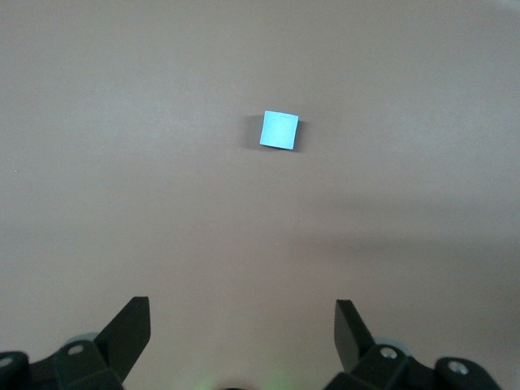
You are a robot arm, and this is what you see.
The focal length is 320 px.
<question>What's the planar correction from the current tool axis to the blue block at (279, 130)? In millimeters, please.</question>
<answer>right 39 millimeters, up 148 millimeters</answer>
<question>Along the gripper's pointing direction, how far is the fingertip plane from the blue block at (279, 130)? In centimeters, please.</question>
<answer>40.8 centimeters</answer>
